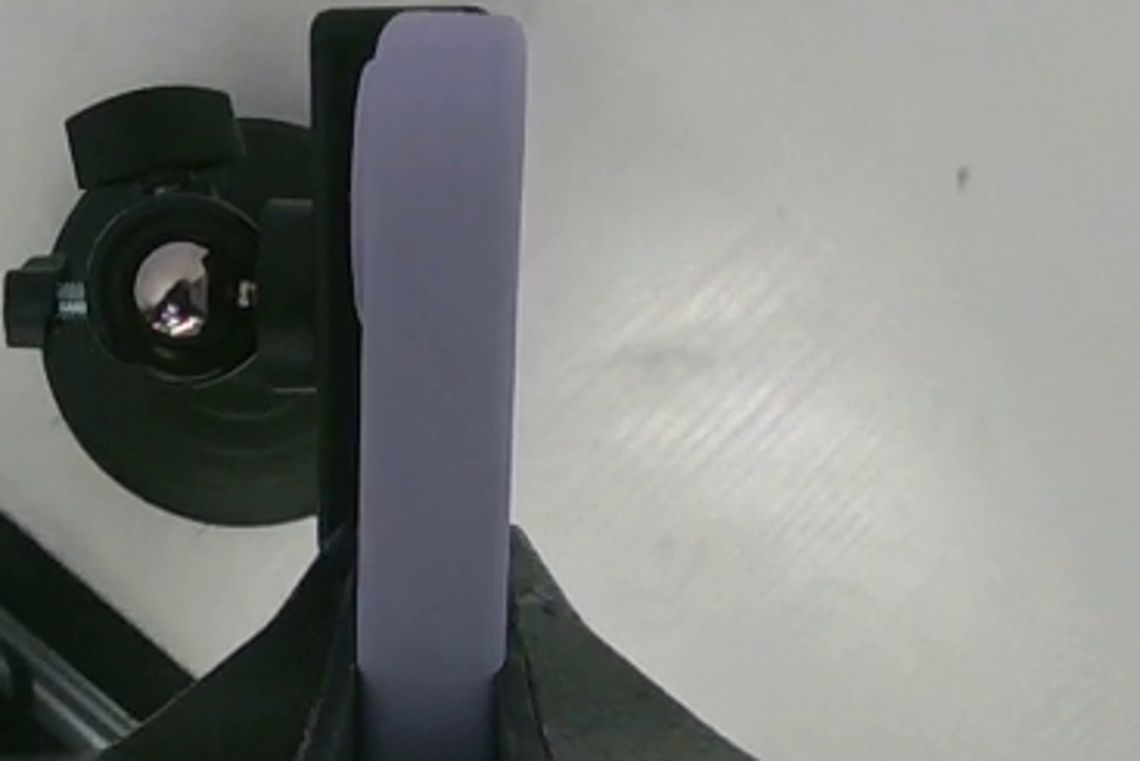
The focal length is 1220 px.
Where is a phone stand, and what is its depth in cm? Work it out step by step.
Position in the image: (197, 423)
Edge pixels: (161, 88), (161, 507)
Size in pixels = 507 - 88 = 419 px
True size: about 11.4 cm
Depth = focal length * true size / size in pixels = 1220 * 11.4 / 419 = 33.2 cm
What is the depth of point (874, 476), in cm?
35.9
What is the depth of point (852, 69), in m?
0.33
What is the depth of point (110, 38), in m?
0.34
